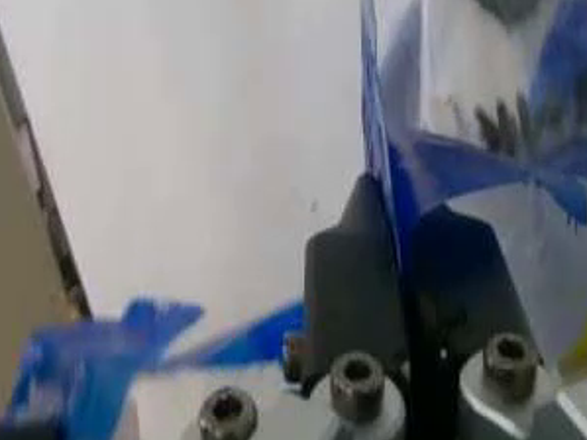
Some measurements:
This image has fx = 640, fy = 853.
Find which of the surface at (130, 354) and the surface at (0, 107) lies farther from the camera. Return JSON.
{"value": "surface at (0, 107)"}

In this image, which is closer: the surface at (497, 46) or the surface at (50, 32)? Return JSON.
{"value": "surface at (497, 46)"}

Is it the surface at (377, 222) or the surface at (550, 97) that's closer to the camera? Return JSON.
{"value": "surface at (377, 222)"}

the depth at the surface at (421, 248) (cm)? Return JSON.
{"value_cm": 11.4}

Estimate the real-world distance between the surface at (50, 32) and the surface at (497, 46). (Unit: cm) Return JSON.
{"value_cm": 65.7}

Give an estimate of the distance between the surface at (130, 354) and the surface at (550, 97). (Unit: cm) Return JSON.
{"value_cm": 26.6}

